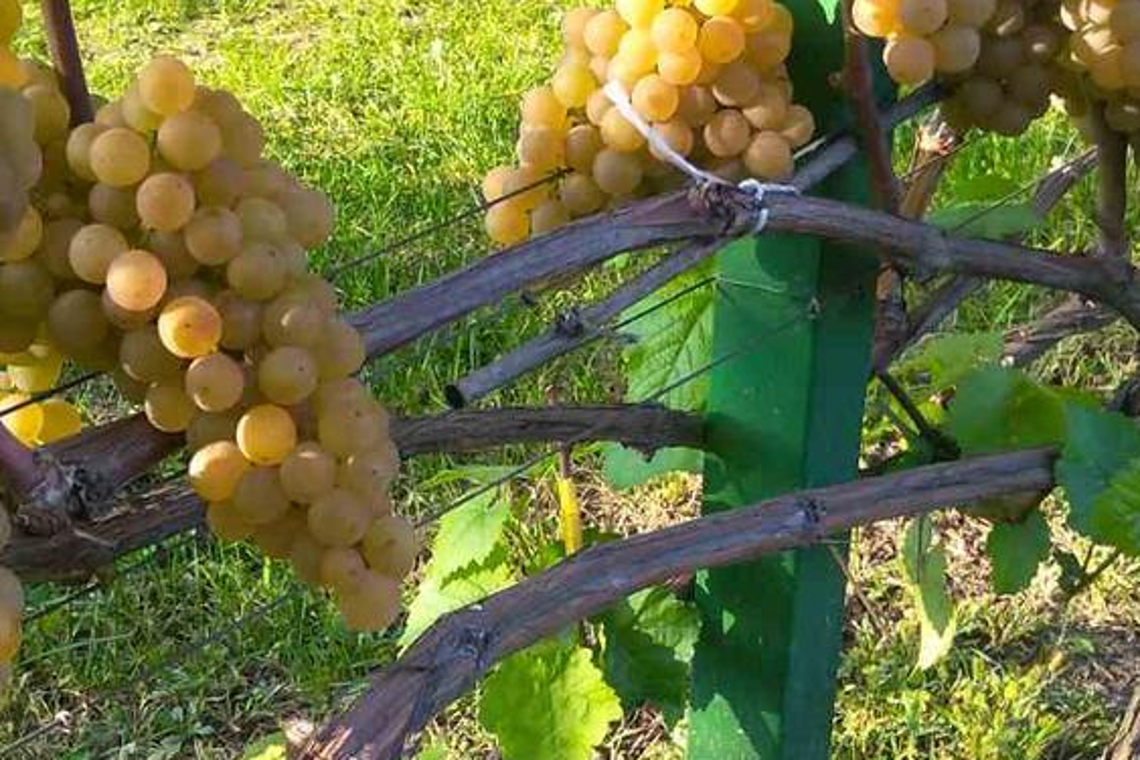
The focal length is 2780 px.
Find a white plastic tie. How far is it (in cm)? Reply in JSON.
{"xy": [695, 171], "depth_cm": 75.2}
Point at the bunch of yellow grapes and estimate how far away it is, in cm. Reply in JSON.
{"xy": [187, 311], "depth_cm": 56.1}
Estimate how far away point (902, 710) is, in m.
1.113
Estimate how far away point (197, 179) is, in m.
0.573
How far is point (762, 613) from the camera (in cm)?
91.0
